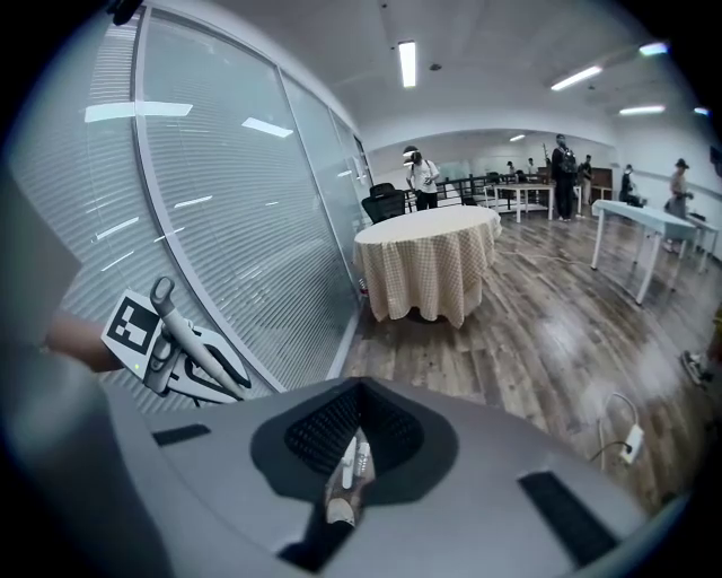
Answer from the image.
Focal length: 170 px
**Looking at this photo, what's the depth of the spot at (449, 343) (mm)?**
about 1061 millimetres

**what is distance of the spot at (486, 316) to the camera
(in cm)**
about 112.1 centimetres

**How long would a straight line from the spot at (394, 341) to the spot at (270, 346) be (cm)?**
about 87.9 centimetres

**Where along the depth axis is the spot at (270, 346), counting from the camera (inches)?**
about 26.3 inches

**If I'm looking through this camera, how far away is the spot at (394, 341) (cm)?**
about 125.3 centimetres

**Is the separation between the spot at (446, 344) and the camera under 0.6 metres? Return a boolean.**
false

